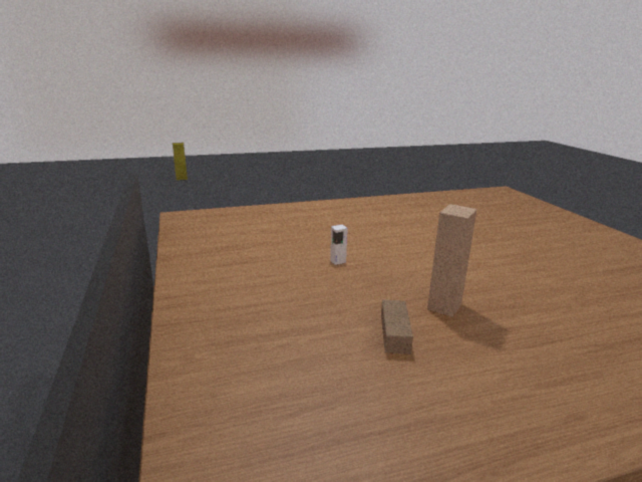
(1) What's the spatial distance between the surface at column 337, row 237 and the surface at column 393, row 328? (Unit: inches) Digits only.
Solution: 11.0
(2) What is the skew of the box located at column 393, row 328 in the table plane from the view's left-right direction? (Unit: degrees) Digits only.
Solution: 86
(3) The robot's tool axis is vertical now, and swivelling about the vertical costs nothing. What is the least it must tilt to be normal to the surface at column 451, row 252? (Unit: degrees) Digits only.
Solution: 90
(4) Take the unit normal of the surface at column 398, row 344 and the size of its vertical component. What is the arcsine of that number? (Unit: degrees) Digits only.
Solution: 0
